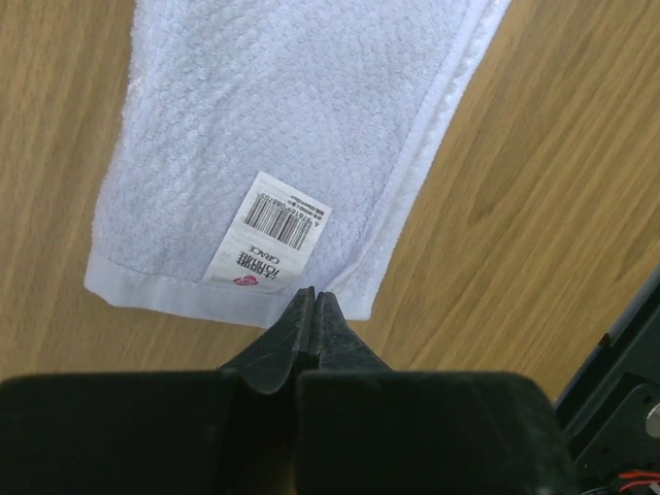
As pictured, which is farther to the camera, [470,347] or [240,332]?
[470,347]

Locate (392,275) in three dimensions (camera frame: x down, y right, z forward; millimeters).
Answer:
(10, 27, 185)

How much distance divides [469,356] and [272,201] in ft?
0.425

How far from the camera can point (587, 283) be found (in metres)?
0.206

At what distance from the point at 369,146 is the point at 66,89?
0.111 meters

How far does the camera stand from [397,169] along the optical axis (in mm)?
169

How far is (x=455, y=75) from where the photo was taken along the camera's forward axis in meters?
0.159

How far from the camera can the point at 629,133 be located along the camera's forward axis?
0.181 m

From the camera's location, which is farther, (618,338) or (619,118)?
(618,338)

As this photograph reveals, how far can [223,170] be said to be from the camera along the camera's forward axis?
156 mm

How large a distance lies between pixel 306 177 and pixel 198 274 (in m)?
0.061

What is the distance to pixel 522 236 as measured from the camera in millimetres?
190

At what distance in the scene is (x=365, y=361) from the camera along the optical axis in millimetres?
82

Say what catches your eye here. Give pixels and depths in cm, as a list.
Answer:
- towel (279,114): 15.3 cm

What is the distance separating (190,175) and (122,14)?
2.22 inches

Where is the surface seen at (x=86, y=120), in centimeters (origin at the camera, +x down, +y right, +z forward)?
(-4.7, -8.8, 14.2)

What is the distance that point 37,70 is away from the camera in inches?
5.32

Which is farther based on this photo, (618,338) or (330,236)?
(618,338)
